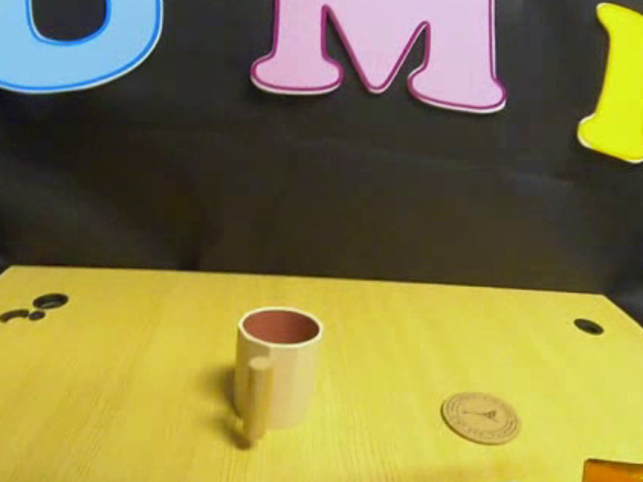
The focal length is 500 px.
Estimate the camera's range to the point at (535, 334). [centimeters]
66.5 centimeters

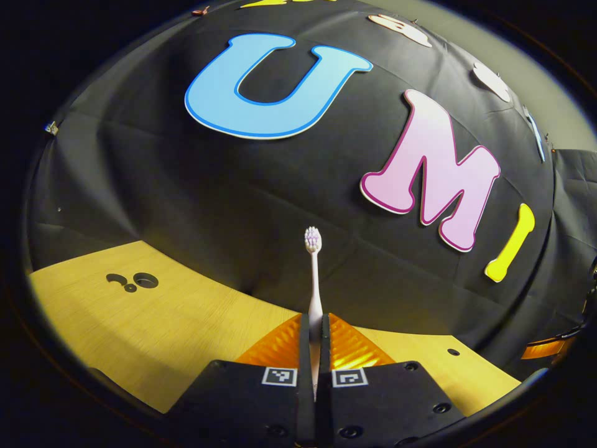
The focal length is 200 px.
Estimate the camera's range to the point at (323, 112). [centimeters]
28.4 centimeters

